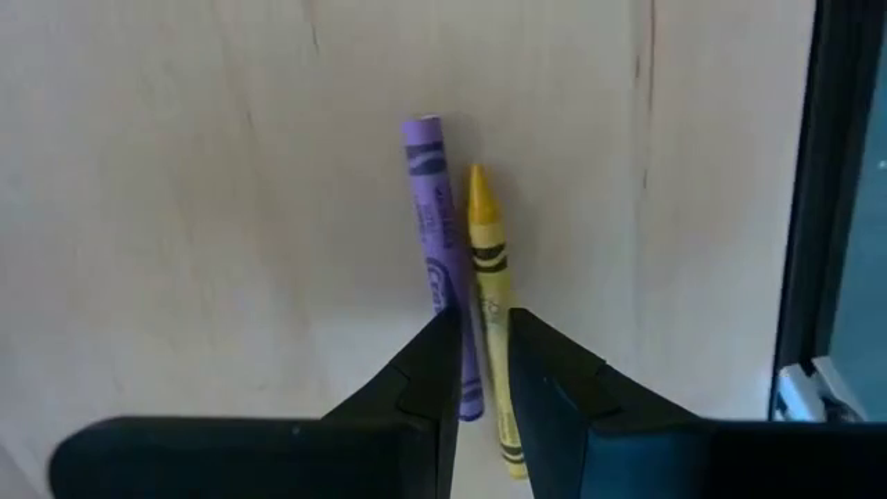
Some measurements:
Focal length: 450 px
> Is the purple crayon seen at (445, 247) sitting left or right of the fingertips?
left
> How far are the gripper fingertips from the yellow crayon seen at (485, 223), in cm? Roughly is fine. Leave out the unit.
3
